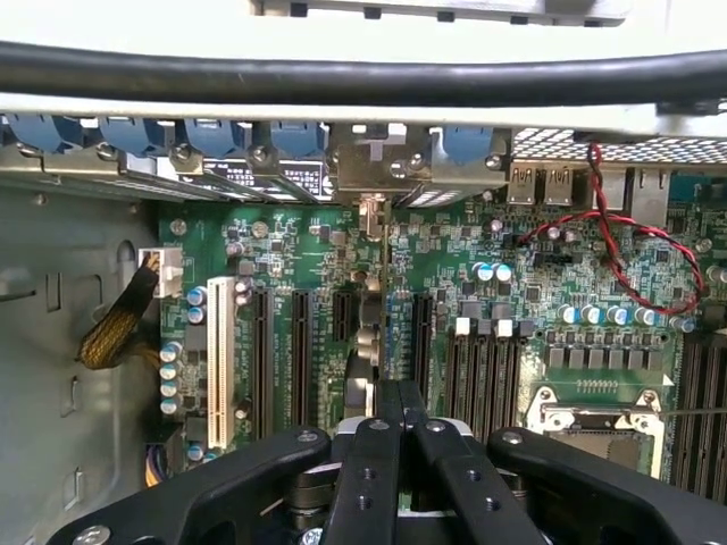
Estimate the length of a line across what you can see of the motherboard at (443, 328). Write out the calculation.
Actual size ≈ 28.0 cm
Edge pixels: (161, 328), (699, 328)
Apparent size = 699 - 161 = 538 px
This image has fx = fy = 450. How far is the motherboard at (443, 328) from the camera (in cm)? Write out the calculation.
Distance = focal length × actual size / apparent size = 450 × 28.0 / 538 = 23.4 cm
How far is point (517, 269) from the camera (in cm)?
23.0
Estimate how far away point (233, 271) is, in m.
0.230
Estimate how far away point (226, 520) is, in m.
0.088
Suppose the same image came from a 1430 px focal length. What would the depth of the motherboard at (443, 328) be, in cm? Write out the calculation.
Distance = focal length × actual size / apparent size = 1430 × 28.0 / 538 = 74.4 cm
